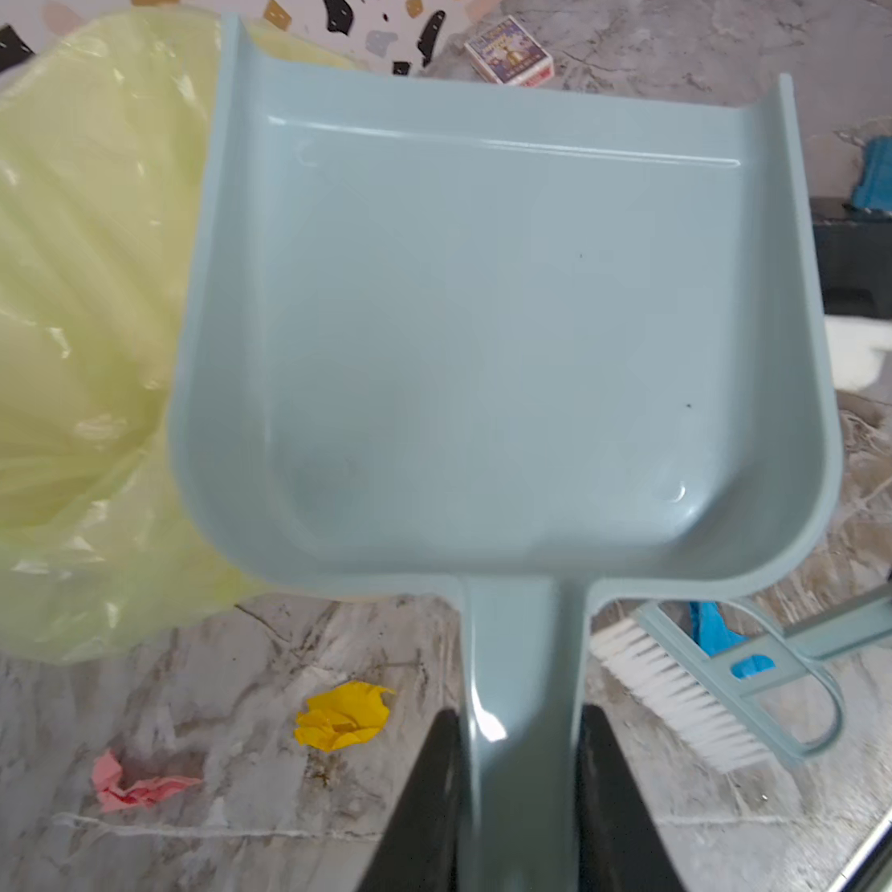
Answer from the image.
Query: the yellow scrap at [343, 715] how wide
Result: ~0.039 m.
